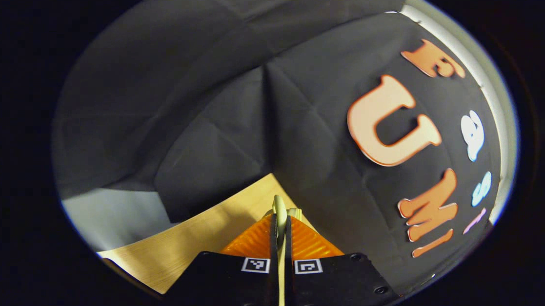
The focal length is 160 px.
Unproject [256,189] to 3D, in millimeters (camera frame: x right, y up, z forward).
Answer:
(-61, -156, 565)

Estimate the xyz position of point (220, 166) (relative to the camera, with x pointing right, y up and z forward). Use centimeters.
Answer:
(-25.7, -7.6, 74.3)

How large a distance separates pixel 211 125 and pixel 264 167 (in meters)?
0.347

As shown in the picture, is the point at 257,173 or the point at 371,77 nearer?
the point at 371,77

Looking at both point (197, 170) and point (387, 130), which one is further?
point (197, 170)

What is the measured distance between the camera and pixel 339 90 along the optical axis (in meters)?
0.531

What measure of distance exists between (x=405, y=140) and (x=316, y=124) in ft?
1.255

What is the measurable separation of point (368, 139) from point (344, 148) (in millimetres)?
109

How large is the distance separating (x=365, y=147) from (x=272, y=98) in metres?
0.461

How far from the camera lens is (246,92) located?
2.058 feet

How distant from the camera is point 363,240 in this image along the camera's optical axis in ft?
1.769

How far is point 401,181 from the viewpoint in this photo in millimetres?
484

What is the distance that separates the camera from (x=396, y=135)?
461 mm

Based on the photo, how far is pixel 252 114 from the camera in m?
0.687

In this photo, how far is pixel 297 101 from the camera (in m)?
0.610

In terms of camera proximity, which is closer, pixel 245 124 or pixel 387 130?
pixel 387 130

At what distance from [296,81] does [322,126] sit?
247mm

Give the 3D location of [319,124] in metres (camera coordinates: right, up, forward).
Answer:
(0.189, 0.133, 0.601)

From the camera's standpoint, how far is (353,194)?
0.583m

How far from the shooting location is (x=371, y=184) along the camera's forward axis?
548 mm

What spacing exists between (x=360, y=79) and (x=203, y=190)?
0.913m
